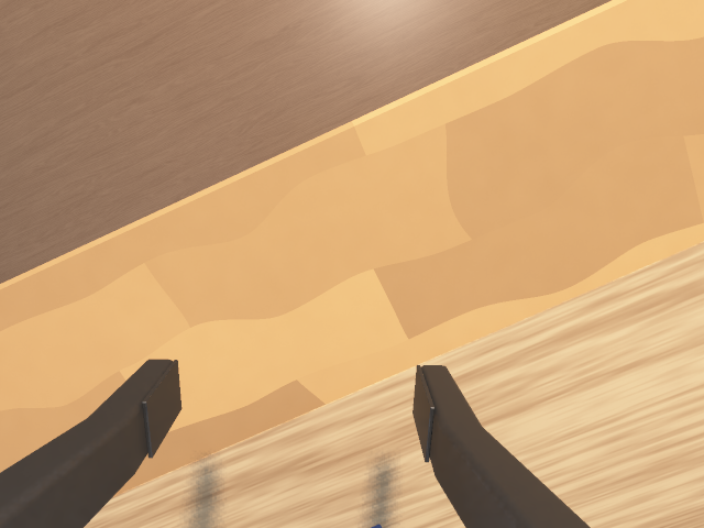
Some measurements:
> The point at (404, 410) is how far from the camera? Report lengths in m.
Roughly 0.177 meters
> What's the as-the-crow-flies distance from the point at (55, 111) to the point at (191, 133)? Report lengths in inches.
Roughly 13.1 inches
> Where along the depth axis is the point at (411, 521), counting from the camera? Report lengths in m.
Roughly 0.192 meters
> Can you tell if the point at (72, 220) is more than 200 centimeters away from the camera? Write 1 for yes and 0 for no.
0
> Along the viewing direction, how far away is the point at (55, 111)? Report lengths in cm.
Roughly 104.9 centimeters
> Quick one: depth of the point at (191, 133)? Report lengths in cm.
Roughly 105.6 centimeters
